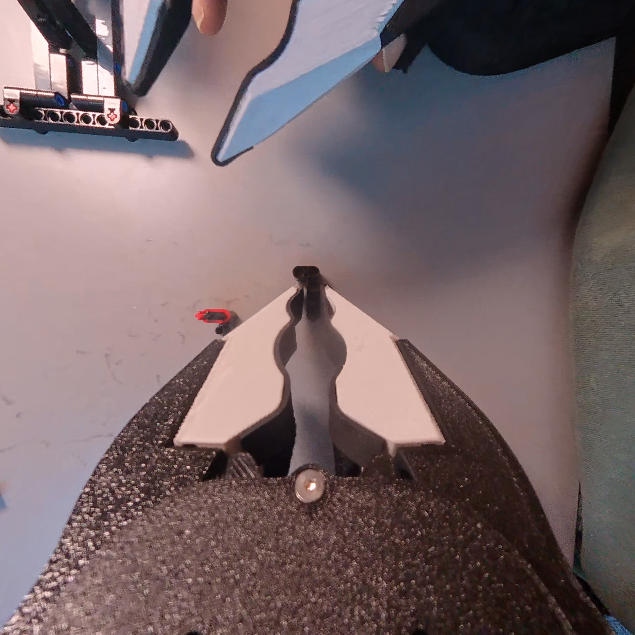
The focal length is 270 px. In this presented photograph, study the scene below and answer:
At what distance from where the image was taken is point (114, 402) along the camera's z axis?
15.0cm

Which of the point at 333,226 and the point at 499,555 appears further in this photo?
the point at 333,226

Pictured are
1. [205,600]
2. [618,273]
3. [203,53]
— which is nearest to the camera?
[205,600]

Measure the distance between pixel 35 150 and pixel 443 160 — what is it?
23.6 centimetres

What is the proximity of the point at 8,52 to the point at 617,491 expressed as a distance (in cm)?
39.7

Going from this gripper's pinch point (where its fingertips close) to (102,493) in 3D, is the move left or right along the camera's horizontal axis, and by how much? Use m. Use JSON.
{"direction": "left", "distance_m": 0.044}

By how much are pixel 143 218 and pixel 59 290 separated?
6.1cm

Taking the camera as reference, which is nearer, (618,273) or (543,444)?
(618,273)

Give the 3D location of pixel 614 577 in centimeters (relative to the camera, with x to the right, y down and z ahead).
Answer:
(15.2, 13.3, 13.6)

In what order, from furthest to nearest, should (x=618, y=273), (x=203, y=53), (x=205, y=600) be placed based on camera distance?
(x=203, y=53)
(x=618, y=273)
(x=205, y=600)

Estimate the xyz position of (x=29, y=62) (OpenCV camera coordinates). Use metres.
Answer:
(-0.161, -0.143, 0.149)

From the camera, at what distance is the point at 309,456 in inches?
6.17

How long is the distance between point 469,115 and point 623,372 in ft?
0.542

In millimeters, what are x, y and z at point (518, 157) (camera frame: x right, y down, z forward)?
(126, -100, 167)

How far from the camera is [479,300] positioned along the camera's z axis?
0.164 meters

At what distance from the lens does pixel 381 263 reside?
161 mm

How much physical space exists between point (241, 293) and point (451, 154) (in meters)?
0.154

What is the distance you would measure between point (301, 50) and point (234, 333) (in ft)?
0.301

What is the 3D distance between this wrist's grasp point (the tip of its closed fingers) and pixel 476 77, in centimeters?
16.8

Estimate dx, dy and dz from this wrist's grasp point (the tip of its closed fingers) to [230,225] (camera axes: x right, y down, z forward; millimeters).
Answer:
(-51, -40, 3)

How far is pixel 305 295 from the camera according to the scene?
0.153m

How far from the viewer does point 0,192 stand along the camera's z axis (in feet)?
0.484

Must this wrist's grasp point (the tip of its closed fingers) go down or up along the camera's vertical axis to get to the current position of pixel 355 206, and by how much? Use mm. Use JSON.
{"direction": "up", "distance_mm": 53}

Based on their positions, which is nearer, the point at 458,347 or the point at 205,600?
the point at 205,600

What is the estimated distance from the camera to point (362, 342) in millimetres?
96

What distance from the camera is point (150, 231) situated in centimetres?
15.3

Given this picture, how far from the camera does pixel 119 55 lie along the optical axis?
0.146m
